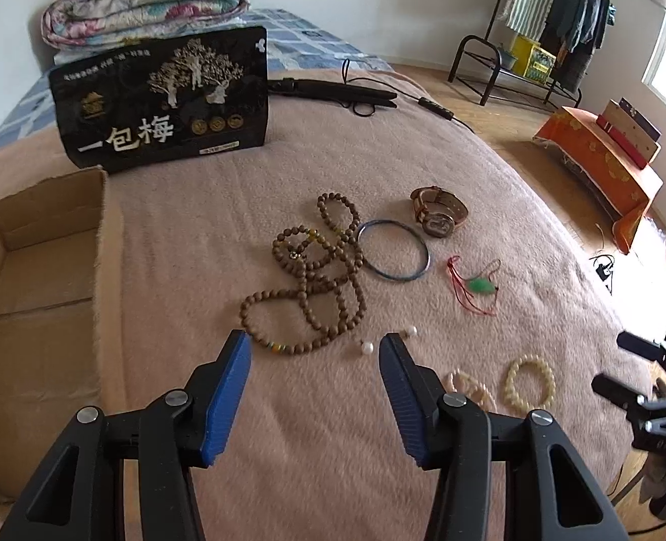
range pixel 297,309 to pixel 393,27 (centimetres): 195.9
d(pixel 476,69, pixel 510,116) (centimetres): 59.1
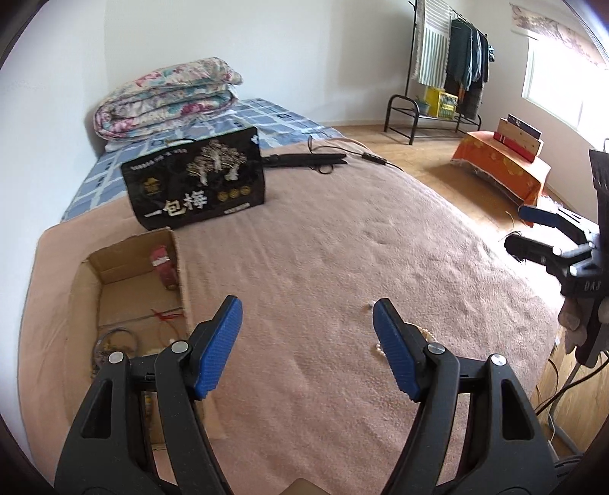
range pixel 224,117 to pixel 157,160 (centimetres): 84.6
d(pixel 390,414, pixel 242,420) (centimetres): 14.8
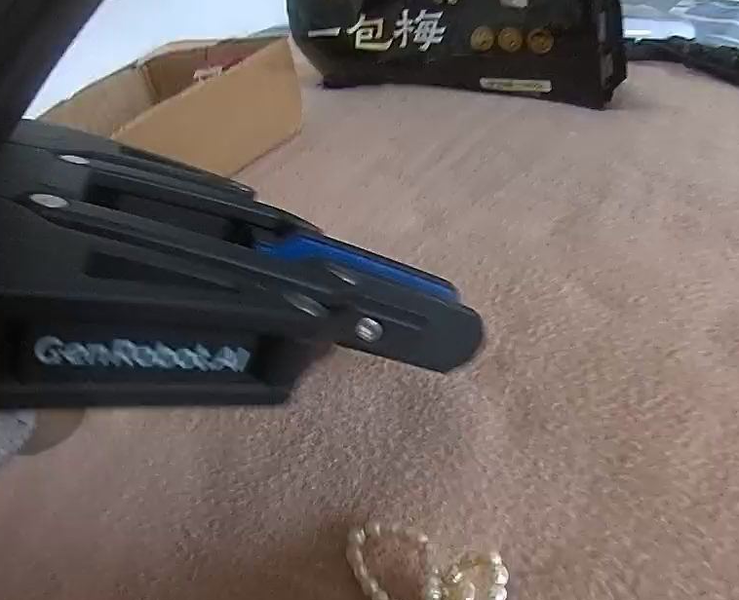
range pixel 516,370 to pixel 262,4 (centimetres): 91.9
d(pixel 573,343, pixel 679,327) (centimetres): 3.7
